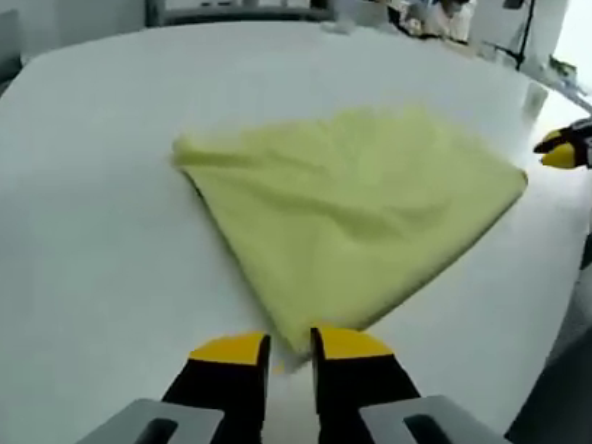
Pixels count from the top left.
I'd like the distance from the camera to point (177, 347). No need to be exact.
0.15 meters
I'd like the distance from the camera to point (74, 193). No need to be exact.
0.22 meters
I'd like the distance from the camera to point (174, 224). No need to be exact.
0.22 meters
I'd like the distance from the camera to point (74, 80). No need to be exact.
0.42 meters
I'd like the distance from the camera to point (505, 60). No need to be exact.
1.48 meters
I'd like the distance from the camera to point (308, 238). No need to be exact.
0.22 meters
